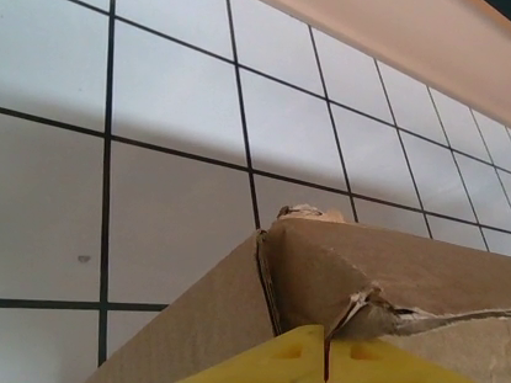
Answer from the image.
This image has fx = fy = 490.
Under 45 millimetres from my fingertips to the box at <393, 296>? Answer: yes
